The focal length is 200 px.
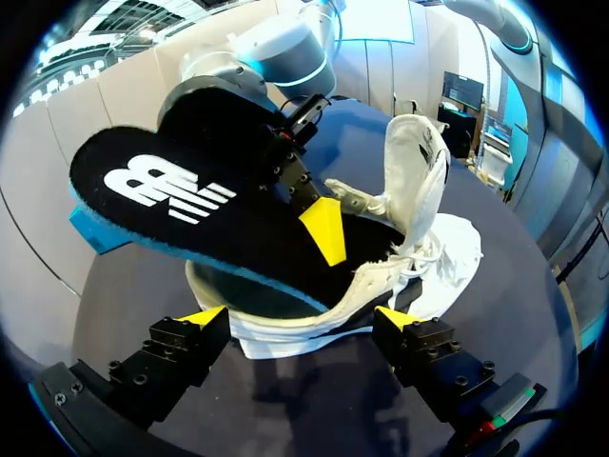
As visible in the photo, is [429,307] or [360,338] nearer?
[429,307]

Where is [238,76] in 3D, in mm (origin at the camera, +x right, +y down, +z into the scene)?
(-64, -156, 147)

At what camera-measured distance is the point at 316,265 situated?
0.109 metres

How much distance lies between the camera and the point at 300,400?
138 mm

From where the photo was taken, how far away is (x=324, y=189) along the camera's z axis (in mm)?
124

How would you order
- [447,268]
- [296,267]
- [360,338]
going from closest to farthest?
[296,267] → [447,268] → [360,338]

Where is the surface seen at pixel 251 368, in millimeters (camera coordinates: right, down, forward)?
(-50, 134, 163)

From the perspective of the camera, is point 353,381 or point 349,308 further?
point 353,381

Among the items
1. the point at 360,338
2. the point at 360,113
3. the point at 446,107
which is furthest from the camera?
the point at 446,107

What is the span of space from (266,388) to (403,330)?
0.153 metres

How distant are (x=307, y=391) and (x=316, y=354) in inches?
1.54

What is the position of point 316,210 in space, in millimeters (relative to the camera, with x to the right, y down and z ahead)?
(8, -13, 115)

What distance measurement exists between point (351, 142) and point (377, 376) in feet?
1.549

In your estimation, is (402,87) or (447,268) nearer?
(447,268)

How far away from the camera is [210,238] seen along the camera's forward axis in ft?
0.241

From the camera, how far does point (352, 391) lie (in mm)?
137

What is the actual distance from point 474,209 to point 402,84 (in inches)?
85.35

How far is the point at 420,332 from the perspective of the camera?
6.2 cm

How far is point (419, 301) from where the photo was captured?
0.457ft

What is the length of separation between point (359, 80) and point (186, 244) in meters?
2.281

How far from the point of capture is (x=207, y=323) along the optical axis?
0.079 m

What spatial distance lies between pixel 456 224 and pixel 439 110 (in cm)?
257.4

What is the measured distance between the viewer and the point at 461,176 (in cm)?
31.7
